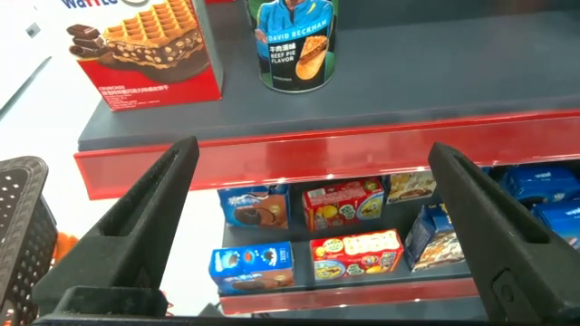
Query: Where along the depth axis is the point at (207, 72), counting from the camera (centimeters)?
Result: Around 22.1 centimeters
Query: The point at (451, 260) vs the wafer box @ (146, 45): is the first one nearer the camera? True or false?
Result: False
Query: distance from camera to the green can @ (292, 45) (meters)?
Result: Around 0.211 meters
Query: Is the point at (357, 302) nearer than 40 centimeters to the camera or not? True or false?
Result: False
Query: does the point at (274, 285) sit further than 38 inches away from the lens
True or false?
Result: False
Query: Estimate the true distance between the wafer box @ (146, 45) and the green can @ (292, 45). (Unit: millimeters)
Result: Around 100 millimeters
